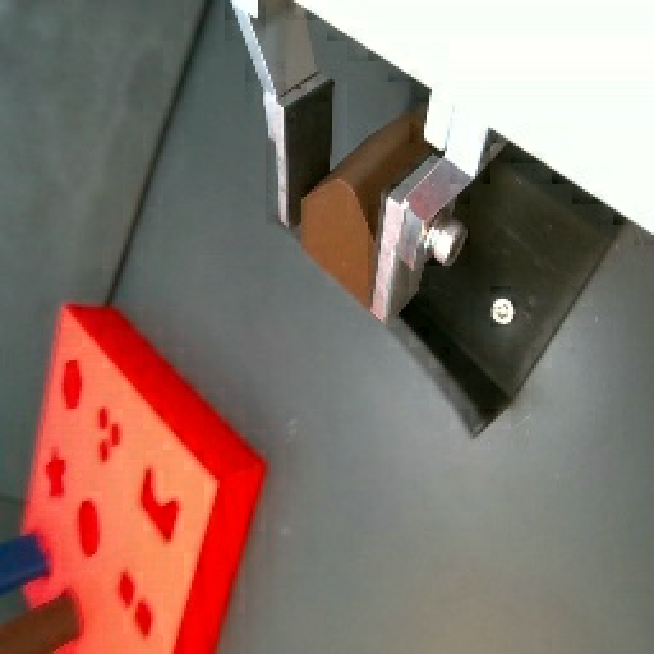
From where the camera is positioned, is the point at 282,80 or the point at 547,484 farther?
the point at 547,484

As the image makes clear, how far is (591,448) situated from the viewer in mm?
187

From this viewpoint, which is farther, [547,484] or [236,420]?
[236,420]

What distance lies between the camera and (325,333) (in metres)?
0.270

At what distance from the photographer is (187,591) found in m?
0.268

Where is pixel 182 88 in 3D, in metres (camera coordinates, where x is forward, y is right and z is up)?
(0.356, -0.123, 0.163)

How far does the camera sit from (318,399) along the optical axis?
0.272 metres

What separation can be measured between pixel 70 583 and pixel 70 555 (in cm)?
1.9

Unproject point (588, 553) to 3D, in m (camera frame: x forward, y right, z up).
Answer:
(0.187, 0.127, -0.079)

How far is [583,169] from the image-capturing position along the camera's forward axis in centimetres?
6.6

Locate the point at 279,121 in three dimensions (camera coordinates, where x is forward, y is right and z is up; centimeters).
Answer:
(13.1, -1.3, 5.1)

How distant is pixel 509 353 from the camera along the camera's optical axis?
201mm

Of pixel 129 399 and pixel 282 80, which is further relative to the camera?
pixel 129 399

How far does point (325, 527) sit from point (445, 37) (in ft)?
0.785

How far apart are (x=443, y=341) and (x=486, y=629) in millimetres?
119

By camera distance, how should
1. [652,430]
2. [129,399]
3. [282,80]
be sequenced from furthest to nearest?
[129,399] → [652,430] → [282,80]

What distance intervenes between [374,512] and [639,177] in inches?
8.45

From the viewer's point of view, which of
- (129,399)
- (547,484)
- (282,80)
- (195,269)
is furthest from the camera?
(195,269)

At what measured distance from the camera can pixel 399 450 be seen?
0.787ft

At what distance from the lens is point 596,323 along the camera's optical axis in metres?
0.187

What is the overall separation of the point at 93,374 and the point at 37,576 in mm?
163

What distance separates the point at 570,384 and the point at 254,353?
0.672 ft

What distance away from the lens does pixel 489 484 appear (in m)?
0.212
